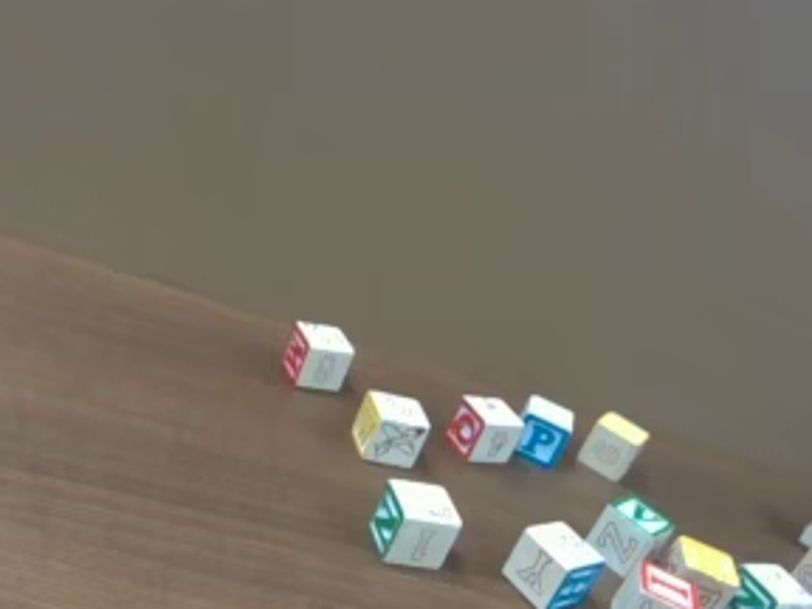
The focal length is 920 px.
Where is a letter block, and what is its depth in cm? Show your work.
Location: (554, 568)
Edges: (519, 537), (589, 599)
Apparent size = √((589 - 519)² + (599 - 537)²) = 94 px
Real size ≈ 4.6 cm
Depth = focal length · real size / apparent size = 920 · 4.6 / 94 = 45.0 cm
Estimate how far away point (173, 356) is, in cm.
53.5
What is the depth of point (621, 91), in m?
0.56
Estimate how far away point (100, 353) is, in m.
0.51
